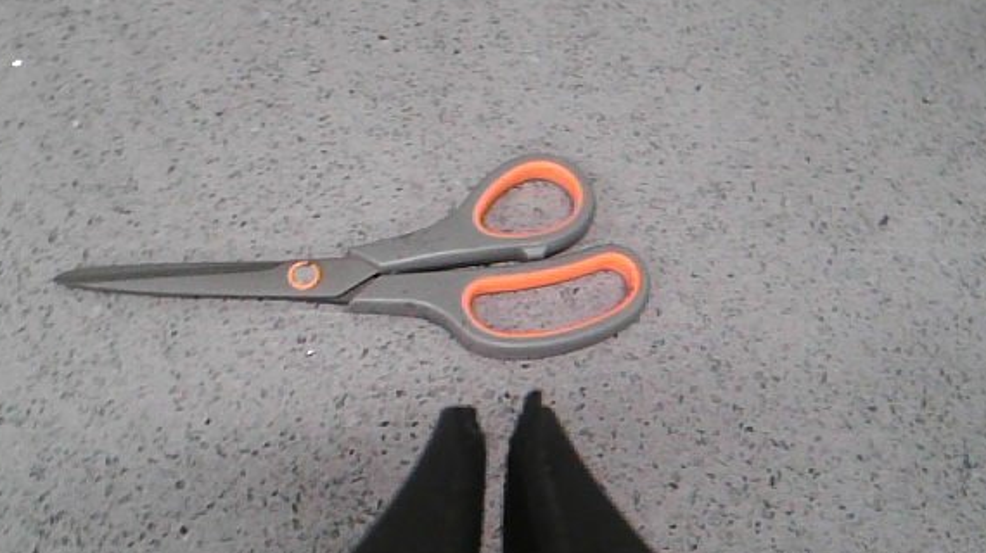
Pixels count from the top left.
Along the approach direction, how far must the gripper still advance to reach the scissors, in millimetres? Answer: 174
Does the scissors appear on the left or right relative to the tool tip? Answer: left
